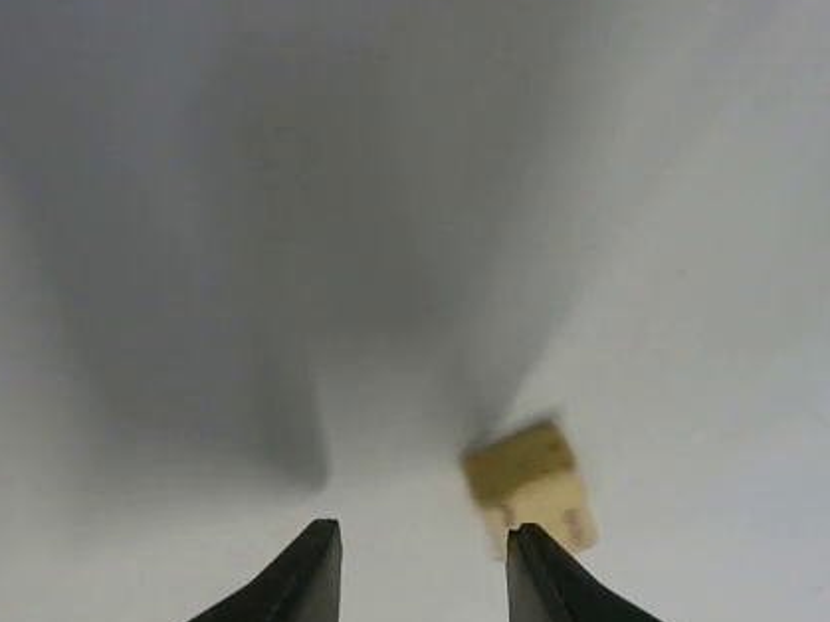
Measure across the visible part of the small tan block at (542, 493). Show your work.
Physical size ≈ 2.3 cm
Edges: (484, 518), (581, 477)
Size in the image = √((581 - 484)² + (518 - 477)²) = 105 px
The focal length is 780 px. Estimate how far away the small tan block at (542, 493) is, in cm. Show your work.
Distance from the camera = focal length · physical size / size in the image = 780 · 2.3 / 105 = 17.1 cm
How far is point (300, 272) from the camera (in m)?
0.124
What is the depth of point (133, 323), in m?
0.122
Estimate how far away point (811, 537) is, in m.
0.235
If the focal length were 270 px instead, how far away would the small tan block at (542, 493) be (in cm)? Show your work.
Distance from the camera = focal length · physical size / size in the image = 270 · 2.3 / 105 = 5.9 cm
